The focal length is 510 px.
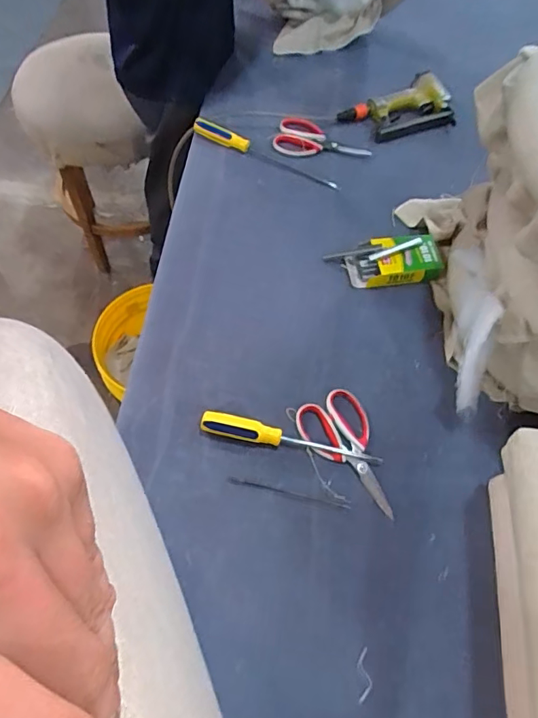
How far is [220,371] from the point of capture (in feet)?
2.525

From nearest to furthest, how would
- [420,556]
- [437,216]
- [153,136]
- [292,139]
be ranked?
[420,556]
[437,216]
[292,139]
[153,136]

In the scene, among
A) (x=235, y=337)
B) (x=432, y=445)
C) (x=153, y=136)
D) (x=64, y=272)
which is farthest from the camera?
(x=64, y=272)

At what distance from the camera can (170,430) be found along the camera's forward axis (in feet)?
2.324

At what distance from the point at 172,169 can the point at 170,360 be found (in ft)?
1.854

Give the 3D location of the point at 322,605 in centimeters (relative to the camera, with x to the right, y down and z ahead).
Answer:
(6.6, 30.6, 63.0)

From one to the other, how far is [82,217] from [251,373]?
3.498 ft

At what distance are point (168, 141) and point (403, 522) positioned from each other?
966 millimetres

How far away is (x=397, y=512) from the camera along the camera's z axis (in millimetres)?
682

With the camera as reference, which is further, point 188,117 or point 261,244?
point 188,117

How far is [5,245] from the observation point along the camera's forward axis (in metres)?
1.818

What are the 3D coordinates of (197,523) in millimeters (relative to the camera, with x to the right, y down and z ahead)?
(-93, 213, 660)

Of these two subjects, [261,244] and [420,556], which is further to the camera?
[261,244]

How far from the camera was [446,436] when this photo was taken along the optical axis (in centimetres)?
73.3

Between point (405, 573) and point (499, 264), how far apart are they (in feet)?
1.450

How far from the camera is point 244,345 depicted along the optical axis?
802 mm

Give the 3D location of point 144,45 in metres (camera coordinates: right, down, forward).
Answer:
(-0.239, -0.600, 0.966)

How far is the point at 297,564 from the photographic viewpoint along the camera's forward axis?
0.650 meters

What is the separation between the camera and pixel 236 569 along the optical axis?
0.642 m

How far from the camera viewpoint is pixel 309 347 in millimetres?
802

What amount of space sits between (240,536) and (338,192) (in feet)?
2.177

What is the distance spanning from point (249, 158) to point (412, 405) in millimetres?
575

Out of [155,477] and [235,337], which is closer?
[155,477]
